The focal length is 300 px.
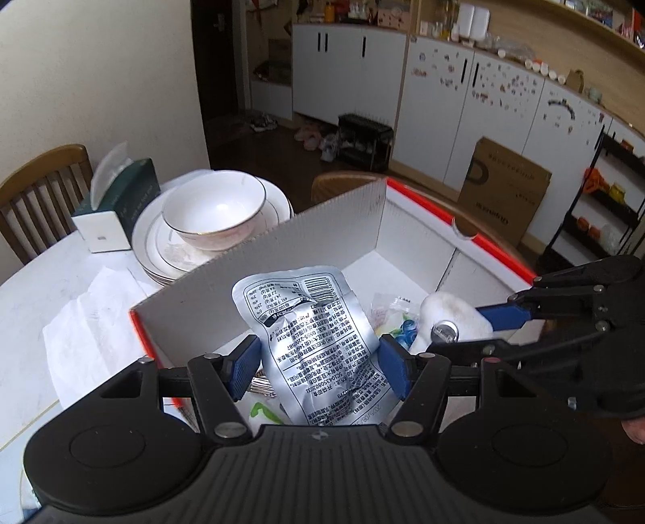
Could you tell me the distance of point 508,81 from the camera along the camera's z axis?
43.87 inches

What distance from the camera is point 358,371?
0.145m

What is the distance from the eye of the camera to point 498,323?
0.172 metres

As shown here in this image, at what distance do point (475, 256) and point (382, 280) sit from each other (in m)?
0.121

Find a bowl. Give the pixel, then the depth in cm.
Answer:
[213, 212], 33.8 cm

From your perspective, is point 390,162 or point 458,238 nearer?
point 458,238

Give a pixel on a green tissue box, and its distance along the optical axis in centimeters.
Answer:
(120, 201), 34.0 centimeters

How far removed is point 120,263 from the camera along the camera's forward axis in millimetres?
360

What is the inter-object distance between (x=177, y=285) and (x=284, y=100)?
2.632 metres

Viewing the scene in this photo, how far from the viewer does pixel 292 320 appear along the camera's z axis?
0.151m

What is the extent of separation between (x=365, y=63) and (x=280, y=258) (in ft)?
6.361

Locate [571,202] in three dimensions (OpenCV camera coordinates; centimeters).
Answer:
(137.3, -35.9, 118.8)

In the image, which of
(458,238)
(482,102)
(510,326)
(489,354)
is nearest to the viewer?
(489,354)

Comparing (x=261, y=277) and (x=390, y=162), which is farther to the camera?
(x=390, y=162)

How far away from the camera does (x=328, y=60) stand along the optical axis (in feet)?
5.911

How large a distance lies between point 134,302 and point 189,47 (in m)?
1.060

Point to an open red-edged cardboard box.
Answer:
[331,225]

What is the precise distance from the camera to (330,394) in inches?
5.51

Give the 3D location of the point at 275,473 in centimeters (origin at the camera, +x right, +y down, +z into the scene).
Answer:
(-0.8, 3.8, 4.7)

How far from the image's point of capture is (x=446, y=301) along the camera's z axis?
181 millimetres
